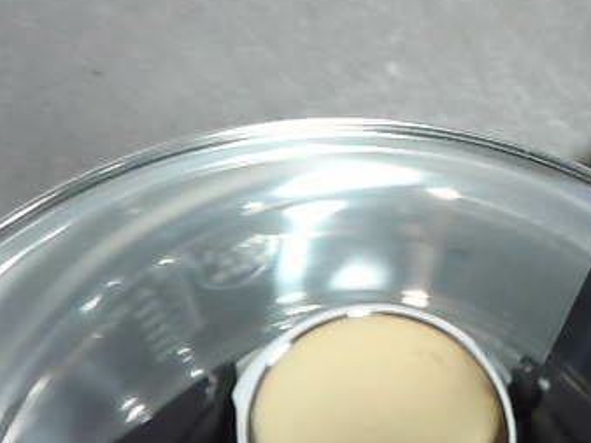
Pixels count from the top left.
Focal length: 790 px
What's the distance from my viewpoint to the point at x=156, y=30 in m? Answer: Roughly 0.456 m
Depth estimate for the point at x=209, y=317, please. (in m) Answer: Roughly 0.226 m
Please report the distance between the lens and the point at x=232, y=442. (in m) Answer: Roughly 0.114 m
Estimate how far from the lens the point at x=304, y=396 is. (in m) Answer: Roughly 0.113 m
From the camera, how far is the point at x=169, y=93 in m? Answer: Roughly 0.431 m
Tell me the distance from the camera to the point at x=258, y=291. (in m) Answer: Roughly 0.227 m
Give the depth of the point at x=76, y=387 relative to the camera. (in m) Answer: Roughly 0.217 m
